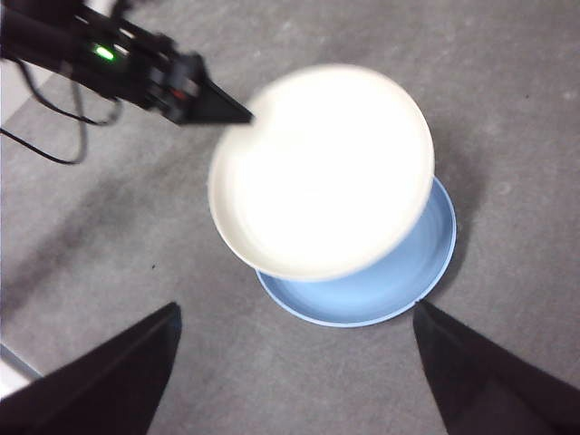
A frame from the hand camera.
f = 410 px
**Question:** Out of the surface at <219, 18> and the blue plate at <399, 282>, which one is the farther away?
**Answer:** surface at <219, 18>

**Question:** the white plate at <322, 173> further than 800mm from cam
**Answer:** no

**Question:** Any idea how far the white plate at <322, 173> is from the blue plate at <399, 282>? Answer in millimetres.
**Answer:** 123

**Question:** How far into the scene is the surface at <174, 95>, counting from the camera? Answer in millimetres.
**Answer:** 337

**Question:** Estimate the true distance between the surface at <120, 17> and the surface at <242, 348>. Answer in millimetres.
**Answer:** 304

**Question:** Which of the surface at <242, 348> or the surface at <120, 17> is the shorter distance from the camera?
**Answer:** surface at <120, 17>

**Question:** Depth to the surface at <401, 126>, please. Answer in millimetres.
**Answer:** 345

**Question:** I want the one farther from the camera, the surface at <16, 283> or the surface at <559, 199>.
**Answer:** surface at <16, 283>

